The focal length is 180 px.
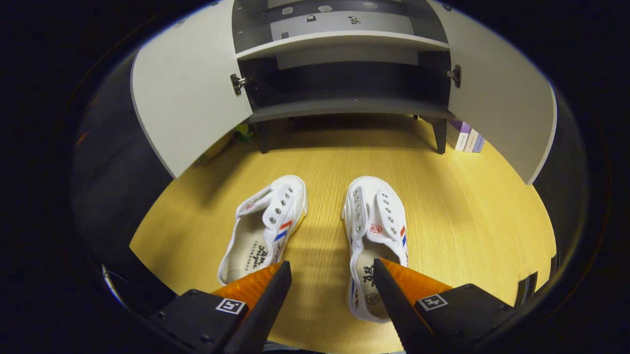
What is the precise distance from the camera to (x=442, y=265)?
0.539 feet

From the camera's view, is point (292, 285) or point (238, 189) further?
point (238, 189)

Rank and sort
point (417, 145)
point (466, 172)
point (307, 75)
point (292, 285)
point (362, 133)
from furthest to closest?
point (307, 75) → point (362, 133) → point (417, 145) → point (466, 172) → point (292, 285)

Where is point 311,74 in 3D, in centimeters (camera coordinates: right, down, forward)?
(-2.2, -44.0, 54.4)

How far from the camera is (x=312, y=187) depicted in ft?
1.14

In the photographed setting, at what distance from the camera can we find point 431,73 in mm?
305

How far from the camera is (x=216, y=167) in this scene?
0.48m

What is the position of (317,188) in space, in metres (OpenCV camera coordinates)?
(0.004, 0.025, 0.342)

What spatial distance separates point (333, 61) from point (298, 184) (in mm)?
544

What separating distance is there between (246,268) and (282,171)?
264mm

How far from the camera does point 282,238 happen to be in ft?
0.70

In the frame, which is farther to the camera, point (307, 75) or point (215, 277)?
point (307, 75)

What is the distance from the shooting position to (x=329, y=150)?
443mm

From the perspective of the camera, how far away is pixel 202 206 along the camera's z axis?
0.35 m

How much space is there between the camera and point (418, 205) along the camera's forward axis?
26.1 cm

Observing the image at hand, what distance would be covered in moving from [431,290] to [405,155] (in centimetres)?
37.8

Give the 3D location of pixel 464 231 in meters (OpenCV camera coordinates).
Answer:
(0.250, 0.099, 0.193)

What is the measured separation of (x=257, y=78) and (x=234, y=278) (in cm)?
53.4

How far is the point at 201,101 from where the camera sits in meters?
0.23

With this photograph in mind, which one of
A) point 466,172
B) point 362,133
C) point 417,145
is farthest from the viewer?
point 362,133

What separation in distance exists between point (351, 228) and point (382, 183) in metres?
0.11

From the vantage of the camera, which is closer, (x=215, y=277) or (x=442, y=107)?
(x=215, y=277)

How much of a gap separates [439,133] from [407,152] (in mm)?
107
